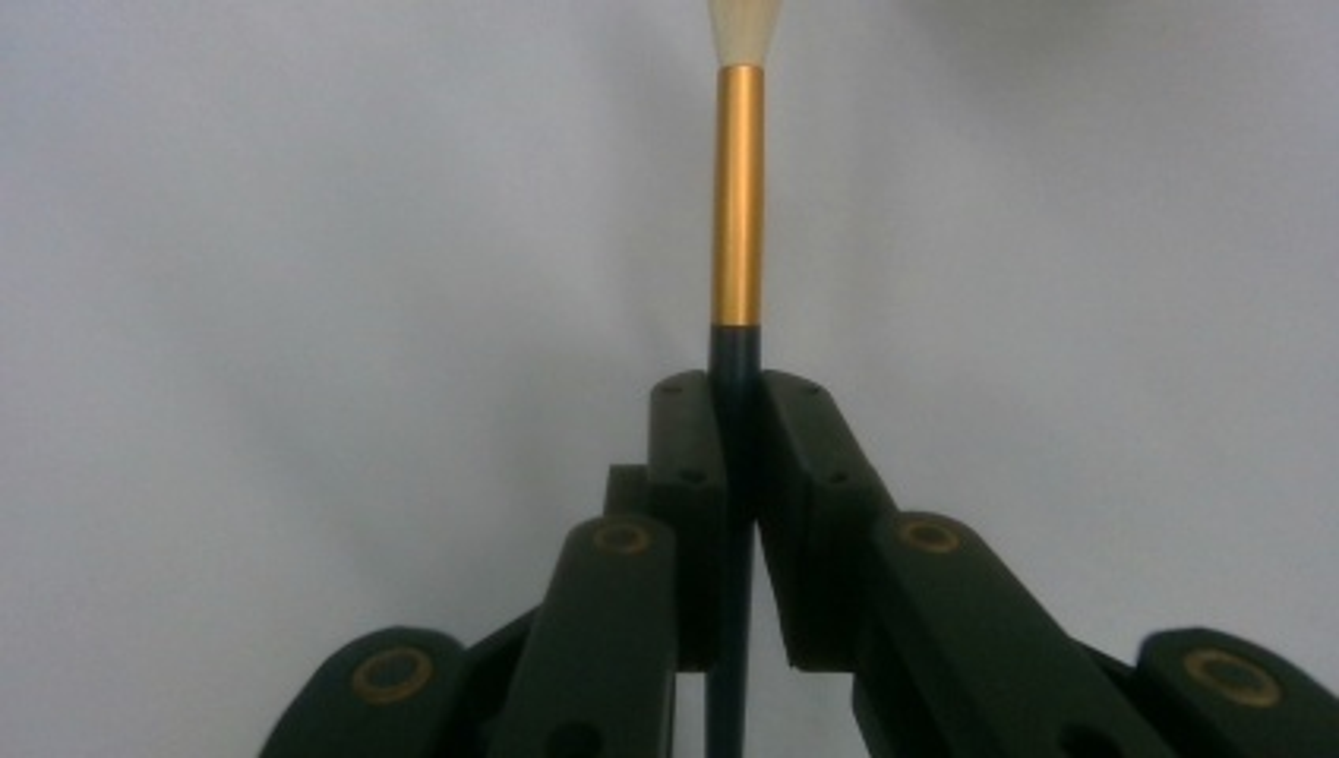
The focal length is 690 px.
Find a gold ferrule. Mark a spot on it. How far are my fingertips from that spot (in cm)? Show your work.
Where the fingertips would meet: at (722, 418), depth ≈ 11.2 cm
Gold ferrule: at (737, 238), depth ≈ 8.7 cm
Forward = object depth - fingertip depth = 8.7 - 11.2 = -2.5 cm
Right of the fingertips ≈ 0.0 cm
Down from the fingertips ≈ -2.4 cm
Straight-line distance = √(forward² + right² + down²) = √((-2.5)² + 0.0² + (-2.4)²) = 3.5 cm
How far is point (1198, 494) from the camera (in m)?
0.146
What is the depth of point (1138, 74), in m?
0.140
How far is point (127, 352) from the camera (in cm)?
14.7
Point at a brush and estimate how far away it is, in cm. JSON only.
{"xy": [731, 342], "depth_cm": 8.9}
